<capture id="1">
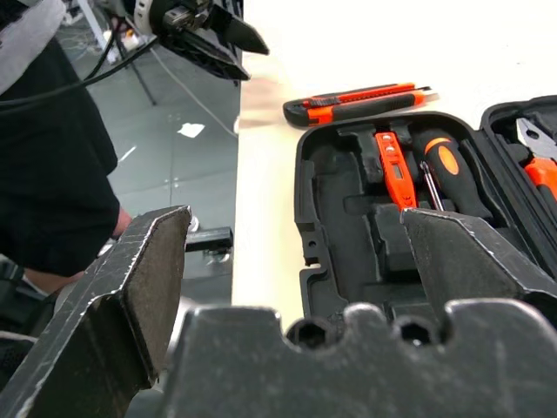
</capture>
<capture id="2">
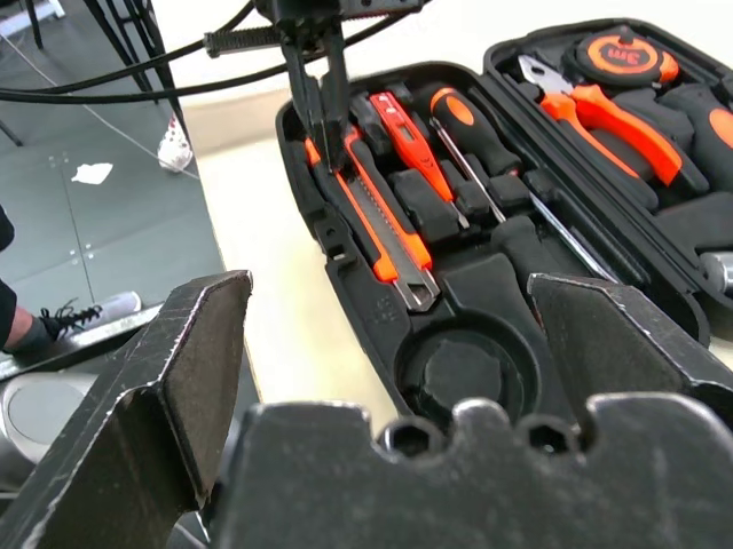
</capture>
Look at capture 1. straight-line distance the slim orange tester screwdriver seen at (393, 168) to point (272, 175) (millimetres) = 100
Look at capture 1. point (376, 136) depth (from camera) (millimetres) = 284
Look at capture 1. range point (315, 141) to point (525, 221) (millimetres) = 158
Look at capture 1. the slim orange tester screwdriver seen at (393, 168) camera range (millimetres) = 261
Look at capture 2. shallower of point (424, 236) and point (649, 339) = point (649, 339)
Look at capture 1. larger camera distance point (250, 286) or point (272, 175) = point (272, 175)
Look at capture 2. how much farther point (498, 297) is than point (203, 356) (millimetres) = 137
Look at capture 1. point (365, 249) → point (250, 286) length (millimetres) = 84
